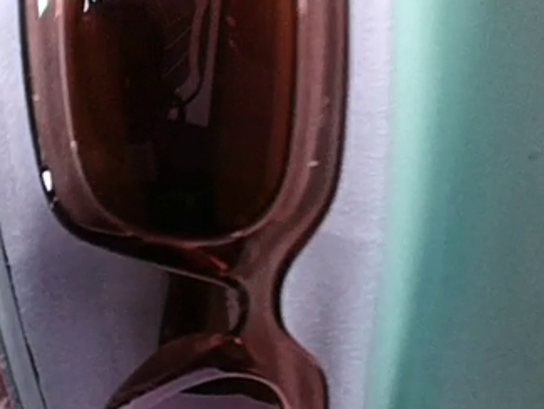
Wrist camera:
Operator: For this image, determine the depth of pixel (19, 217). Roughly is fine. Tell me briefly.
Robot: Seen from the camera, pixel (19, 217) lies at a depth of 9 cm.
Operator: For this image, determine the depth of pixel (37, 282). Roughly is fine. Tell me briefly.
Robot: Seen from the camera, pixel (37, 282) lies at a depth of 9 cm.
Operator: For this image, determine the depth of pixel (30, 171). Roughly is fine. Tell me briefly.
Robot: Seen from the camera, pixel (30, 171) lies at a depth of 9 cm.
Operator: For this image, determine the depth of pixel (64, 371). Roughly is fine. Tell me briefly.
Robot: Seen from the camera, pixel (64, 371) lies at a depth of 10 cm.
Operator: For this image, determine the depth of pixel (121, 88). Roughly is fine. Tell me briefly.
Robot: Seen from the camera, pixel (121, 88) lies at a depth of 8 cm.
